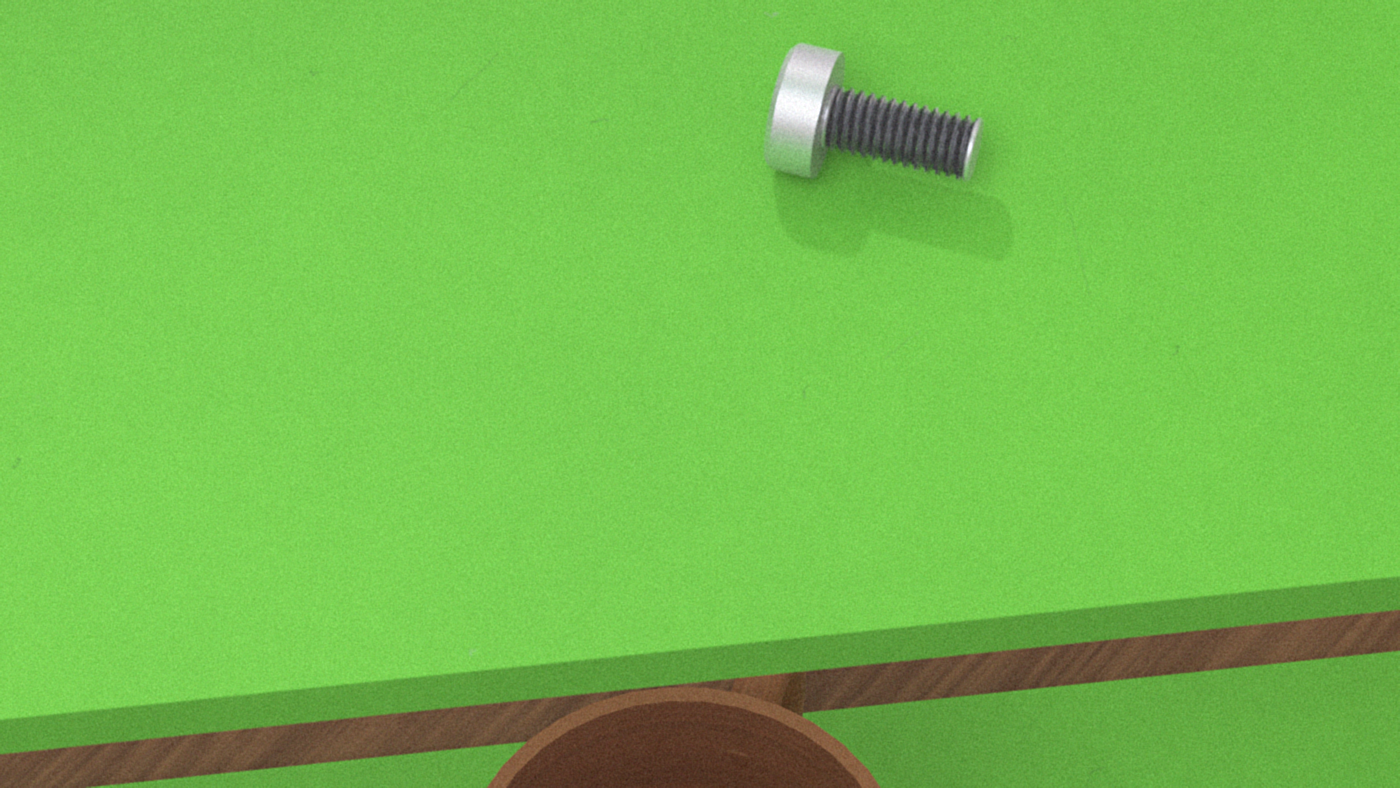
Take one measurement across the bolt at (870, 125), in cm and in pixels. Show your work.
Real size ≈ 3.1 cm
Edges: (771, 102), (978, 151)
Apparent size = sqrt((978 - 771)^2 + (151 - 102)^2) = 213 px
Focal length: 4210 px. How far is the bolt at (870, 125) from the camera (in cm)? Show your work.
Distance from the camera = focal length * real size / apparent size = 4210 * 3.1 / 213 = 61.3 cm
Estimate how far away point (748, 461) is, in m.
0.592
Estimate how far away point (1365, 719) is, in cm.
89.1
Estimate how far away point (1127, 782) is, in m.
0.881
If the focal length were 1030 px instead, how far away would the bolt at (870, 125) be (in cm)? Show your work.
Distance from the camera = focal length * real size / apparent size = 1030 * 3.1 / 213 = 15.0 cm
